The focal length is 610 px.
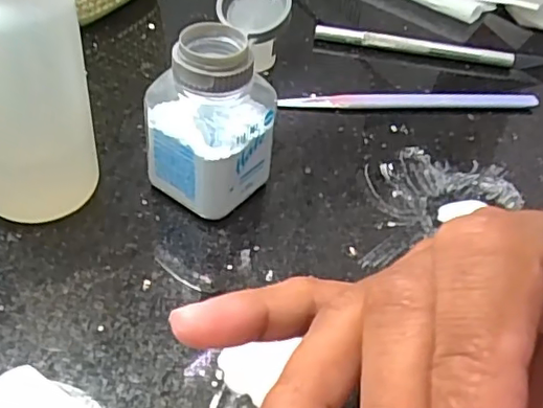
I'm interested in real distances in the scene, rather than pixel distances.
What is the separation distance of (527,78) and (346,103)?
121 millimetres

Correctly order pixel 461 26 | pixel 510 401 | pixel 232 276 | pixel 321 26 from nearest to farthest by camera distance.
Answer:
pixel 510 401 < pixel 232 276 < pixel 321 26 < pixel 461 26

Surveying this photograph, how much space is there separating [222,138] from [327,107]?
92 millimetres

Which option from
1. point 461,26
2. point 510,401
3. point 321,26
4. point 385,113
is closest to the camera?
point 510,401

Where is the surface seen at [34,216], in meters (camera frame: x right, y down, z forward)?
(-0.090, 0.005, 0.231)

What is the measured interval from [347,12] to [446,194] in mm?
201

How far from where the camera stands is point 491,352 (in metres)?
0.106

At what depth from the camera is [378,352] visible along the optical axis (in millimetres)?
120

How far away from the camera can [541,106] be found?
1.080ft

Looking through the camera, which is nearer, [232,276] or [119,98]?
[232,276]

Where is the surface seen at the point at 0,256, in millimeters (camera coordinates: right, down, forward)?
(-101, 20, 225)

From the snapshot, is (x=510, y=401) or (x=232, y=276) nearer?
(x=510, y=401)

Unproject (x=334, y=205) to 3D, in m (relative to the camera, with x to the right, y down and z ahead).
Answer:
(0.027, 0.001, 0.262)

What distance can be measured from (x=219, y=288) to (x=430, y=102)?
0.162 metres

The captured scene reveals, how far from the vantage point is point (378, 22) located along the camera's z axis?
417 mm

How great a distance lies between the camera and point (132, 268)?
0.747ft

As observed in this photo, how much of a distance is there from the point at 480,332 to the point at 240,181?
0.483 feet

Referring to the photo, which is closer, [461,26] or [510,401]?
[510,401]

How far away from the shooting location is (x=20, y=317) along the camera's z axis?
0.209 m

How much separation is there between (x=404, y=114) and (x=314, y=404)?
21.8 cm

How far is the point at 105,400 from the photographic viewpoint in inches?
7.50

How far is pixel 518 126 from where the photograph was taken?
31.9 centimetres

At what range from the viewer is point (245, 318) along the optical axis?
149 mm
